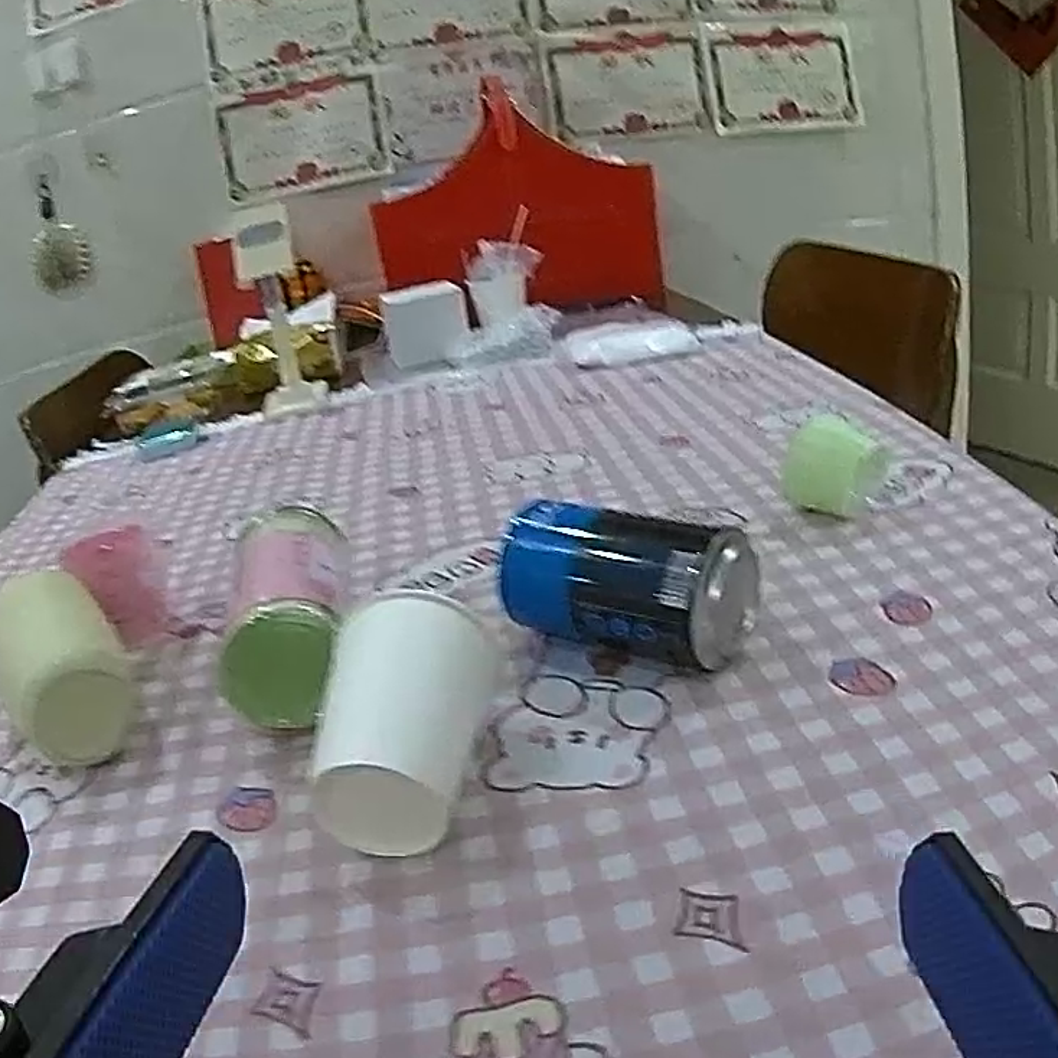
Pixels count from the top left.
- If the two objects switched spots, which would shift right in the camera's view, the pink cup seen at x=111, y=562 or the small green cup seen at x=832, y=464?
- The pink cup
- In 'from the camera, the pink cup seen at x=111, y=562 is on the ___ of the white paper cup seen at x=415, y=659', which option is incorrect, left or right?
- Right
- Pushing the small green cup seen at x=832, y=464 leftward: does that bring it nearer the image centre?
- Yes
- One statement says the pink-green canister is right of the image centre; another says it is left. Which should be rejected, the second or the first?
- The first
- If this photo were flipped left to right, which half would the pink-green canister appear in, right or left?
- Right
